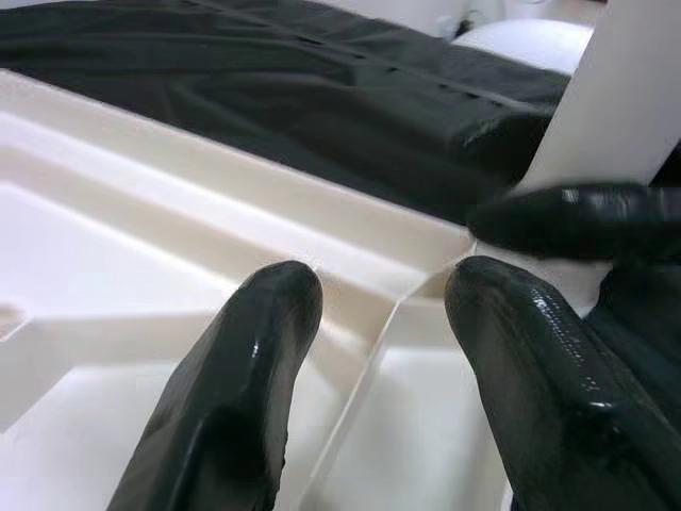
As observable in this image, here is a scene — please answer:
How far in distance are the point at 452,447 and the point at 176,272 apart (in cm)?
13.0

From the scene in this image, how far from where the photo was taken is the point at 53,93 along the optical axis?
231mm

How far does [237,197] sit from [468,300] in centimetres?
15.1

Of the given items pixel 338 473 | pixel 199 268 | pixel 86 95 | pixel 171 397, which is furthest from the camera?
pixel 86 95

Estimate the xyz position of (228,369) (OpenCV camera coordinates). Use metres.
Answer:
(-0.016, 0.016, 0.060)

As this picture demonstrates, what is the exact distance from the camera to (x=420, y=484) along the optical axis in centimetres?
12.4

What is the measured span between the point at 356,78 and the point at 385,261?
21.5 centimetres

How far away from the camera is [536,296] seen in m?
0.071

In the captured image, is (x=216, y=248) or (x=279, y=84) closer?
(x=216, y=248)

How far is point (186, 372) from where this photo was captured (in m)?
0.063

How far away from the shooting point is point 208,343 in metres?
0.066

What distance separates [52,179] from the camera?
214mm

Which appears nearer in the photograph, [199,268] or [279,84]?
[199,268]

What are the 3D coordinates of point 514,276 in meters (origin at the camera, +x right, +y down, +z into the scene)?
(0.031, 0.004, 0.078)

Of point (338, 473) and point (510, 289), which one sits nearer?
point (510, 289)

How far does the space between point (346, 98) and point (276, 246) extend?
0.161 metres

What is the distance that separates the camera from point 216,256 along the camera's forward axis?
19.4 centimetres

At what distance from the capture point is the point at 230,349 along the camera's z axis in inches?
2.47

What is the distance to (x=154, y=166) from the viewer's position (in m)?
0.218

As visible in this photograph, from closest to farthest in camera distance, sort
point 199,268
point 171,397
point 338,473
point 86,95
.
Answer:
point 171,397
point 338,473
point 199,268
point 86,95

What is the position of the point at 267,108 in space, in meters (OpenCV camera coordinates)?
(-0.052, -0.098, 0.292)

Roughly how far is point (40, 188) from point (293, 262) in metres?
0.180

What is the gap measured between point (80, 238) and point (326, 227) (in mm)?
111
